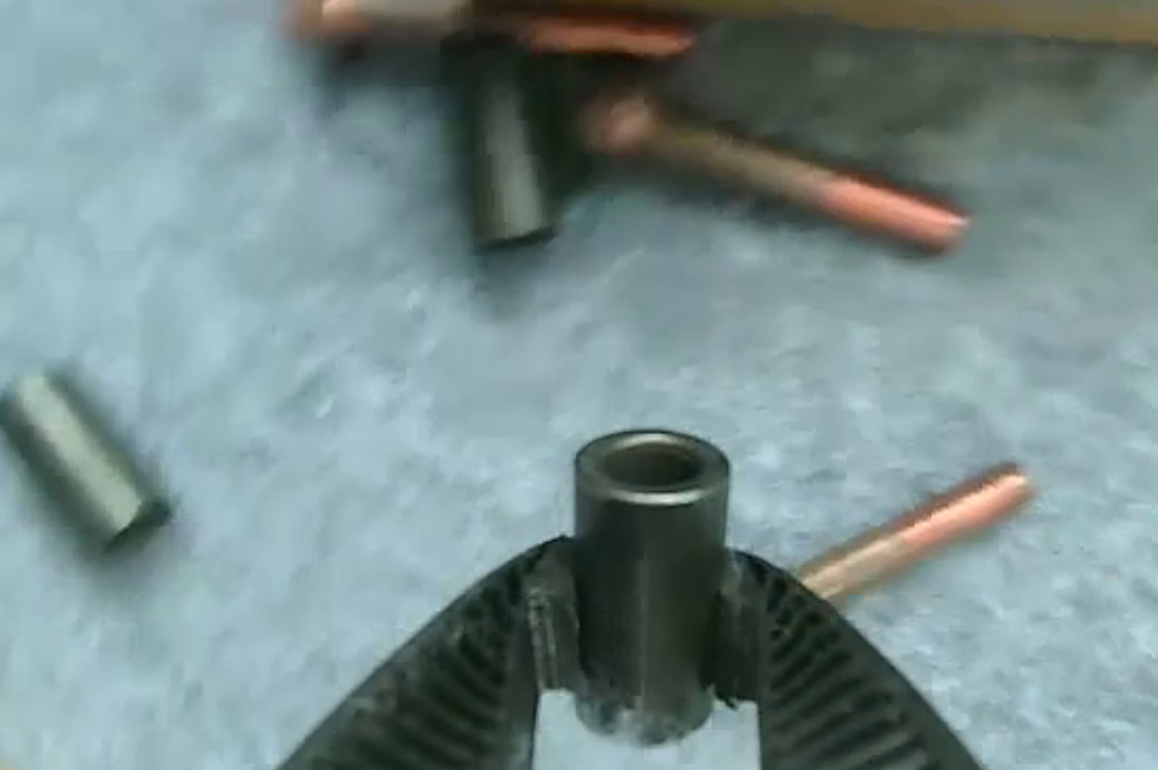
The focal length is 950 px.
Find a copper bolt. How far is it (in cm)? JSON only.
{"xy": [623, 125], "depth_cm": 17.9}
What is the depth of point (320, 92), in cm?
19.0
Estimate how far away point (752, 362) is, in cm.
18.6
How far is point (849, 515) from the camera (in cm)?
18.6
